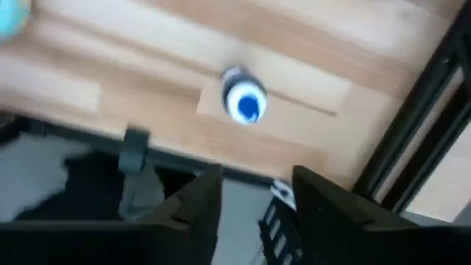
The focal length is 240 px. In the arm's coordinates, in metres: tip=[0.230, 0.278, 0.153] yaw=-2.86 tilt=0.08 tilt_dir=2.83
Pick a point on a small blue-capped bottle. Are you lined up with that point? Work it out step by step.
Small blue-capped bottle: pixel (244, 102)
Where the gripper would land: (244, 120)
Offset right in the image ≈ 0.000 m
Offset up in the image ≈ 0.012 m
Image right, in the arm's axes = (cos(yaw), sin(yaw)) = (cos(-2.86), sin(-2.86)) = (-0.961, -0.278)
Image up, in the arm's axes = (-sin(yaw), cos(yaw)) = (0.278, -0.961)
Move = offset right * image right + offset up * image up = 0.000 * (-0.961, -0.278) + 0.012 * (0.278, -0.961) = (0.003, -0.012) m
Target = tip + move = (0.230, 0.278) + (0.003, -0.012) = (0.233, 0.266) m
Length of the move = sqrt(0.003^2 + (-0.012)^2) = 0.012 m
Lined up (within 0.02 m)? 0.012 < 0.02, so yes
